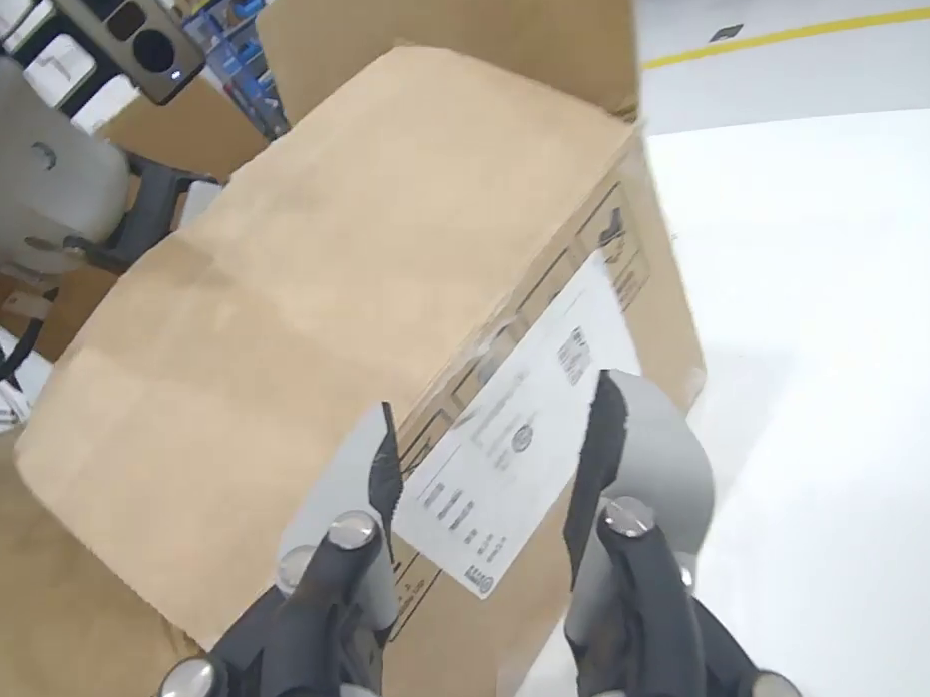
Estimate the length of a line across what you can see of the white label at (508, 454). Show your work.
Physical span ~ 13.0 cm
Endpoints: (431, 560), (619, 305)
Span in the image = sqrt((619 - 431)**2 + (560 - 305)**2) = 317 px
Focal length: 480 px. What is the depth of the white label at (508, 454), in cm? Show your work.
Distance from the camera = focal length * physical span / span in the image = 480 * 13.0 / 317 = 19.7 cm
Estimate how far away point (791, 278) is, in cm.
29.3
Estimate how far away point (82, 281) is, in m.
0.28
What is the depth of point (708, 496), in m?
0.09
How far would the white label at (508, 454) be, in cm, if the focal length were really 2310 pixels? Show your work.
Distance from the camera = focal length * physical span / span in the image = 2310 * 13.0 / 317 = 94.7 cm
